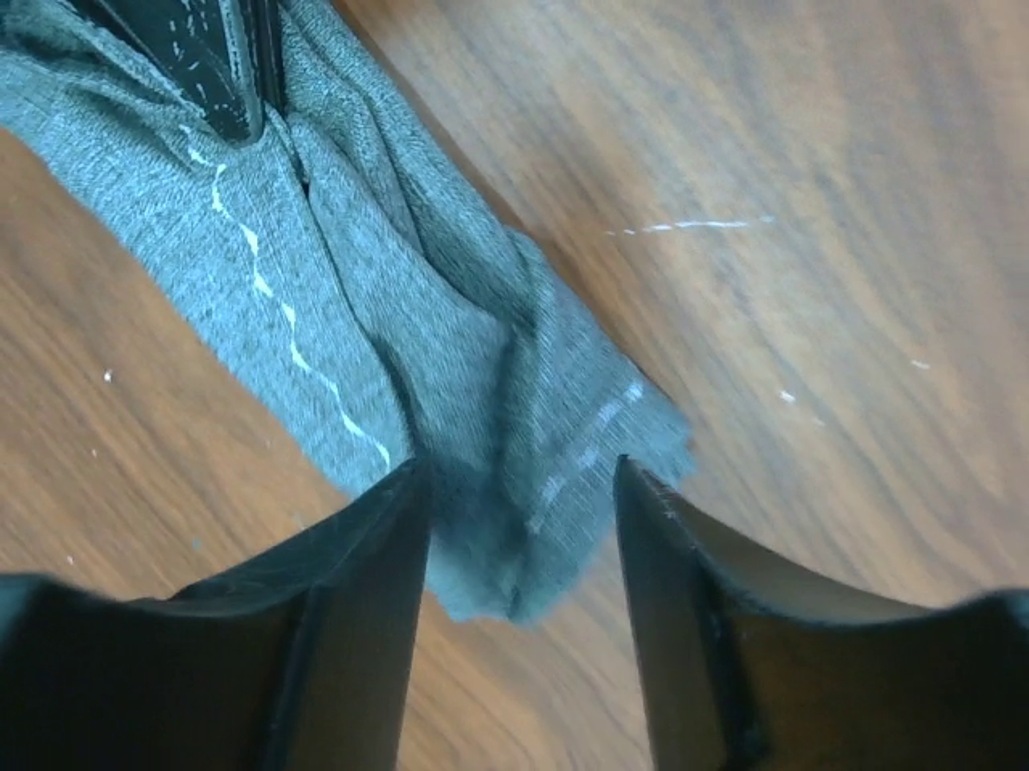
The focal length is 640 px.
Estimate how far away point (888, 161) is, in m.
0.17
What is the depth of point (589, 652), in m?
0.22
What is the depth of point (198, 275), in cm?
17.0
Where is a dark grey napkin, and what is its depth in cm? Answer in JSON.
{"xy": [327, 252], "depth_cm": 16.1}
